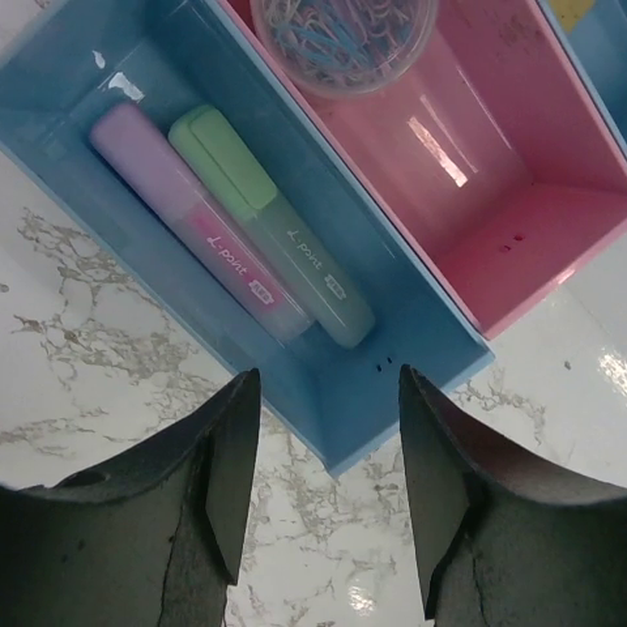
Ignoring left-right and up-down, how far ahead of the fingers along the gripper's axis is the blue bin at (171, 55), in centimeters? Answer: 12.9 centimeters.
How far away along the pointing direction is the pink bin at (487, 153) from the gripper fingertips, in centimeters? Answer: 12.4 centimeters.
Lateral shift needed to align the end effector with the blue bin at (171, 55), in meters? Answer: 0.063 meters to the left.
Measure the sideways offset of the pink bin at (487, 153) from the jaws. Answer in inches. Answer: 2.8 inches to the right.
